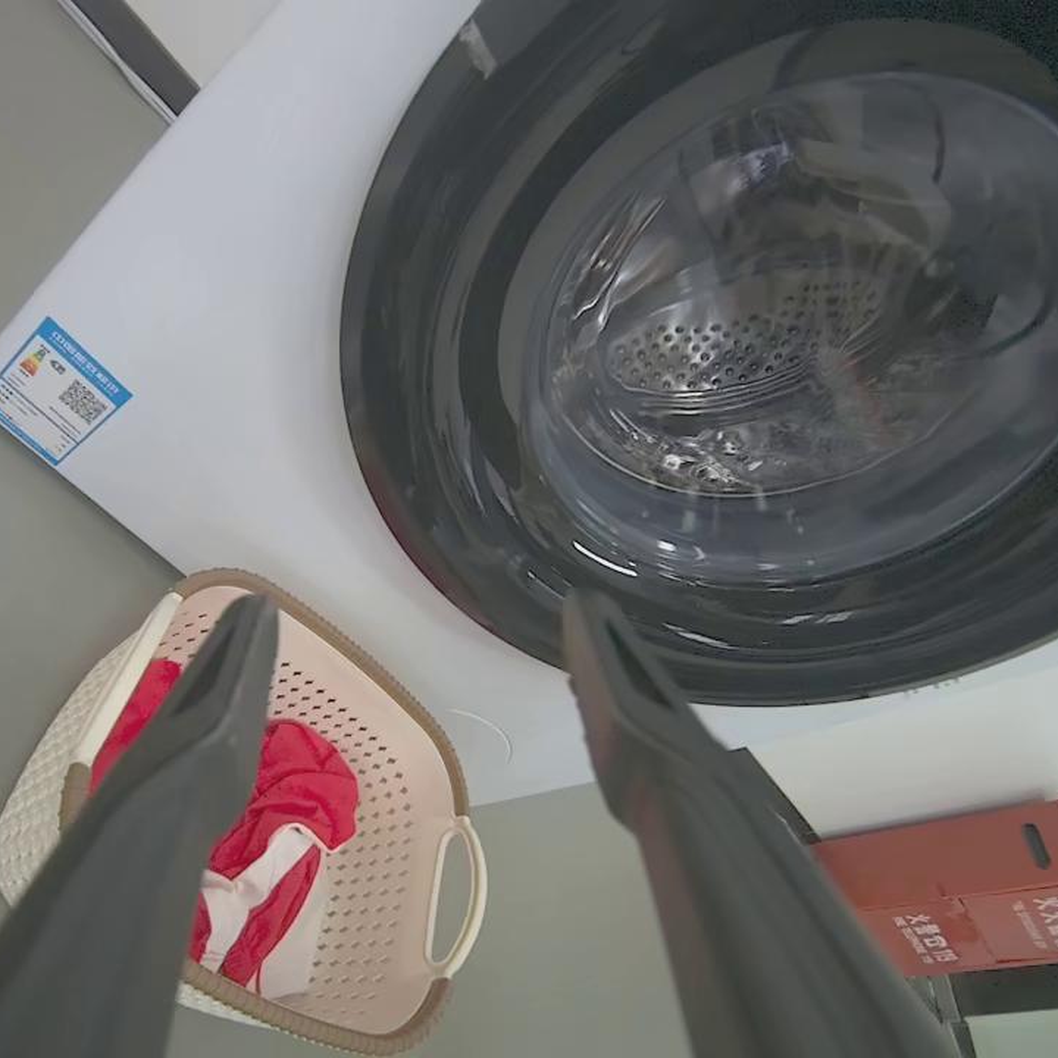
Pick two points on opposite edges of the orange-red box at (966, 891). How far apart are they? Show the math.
True size ≈ 33.2 cm
Edge pixels: (953, 816), (980, 971)
Apparent size = √((980 − 953)² + (971 − 816)²) = 157 px
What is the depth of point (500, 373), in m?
0.423
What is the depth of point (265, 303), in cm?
42.2
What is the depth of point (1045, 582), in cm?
43.1
